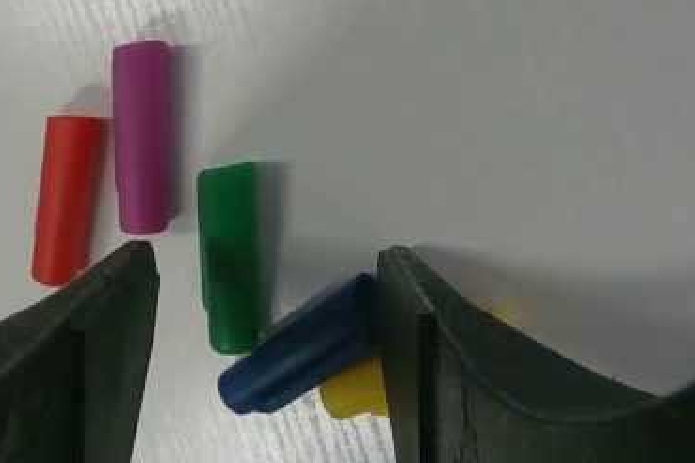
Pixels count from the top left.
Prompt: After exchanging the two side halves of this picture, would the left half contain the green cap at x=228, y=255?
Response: No.

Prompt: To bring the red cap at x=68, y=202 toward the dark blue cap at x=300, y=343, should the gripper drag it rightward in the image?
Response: Yes.

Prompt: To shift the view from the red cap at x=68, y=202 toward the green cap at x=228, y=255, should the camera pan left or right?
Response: Right.

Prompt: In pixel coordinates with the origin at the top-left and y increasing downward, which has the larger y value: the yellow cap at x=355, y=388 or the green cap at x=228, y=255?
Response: The yellow cap.

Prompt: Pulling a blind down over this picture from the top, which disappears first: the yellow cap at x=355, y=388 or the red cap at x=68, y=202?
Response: The red cap.

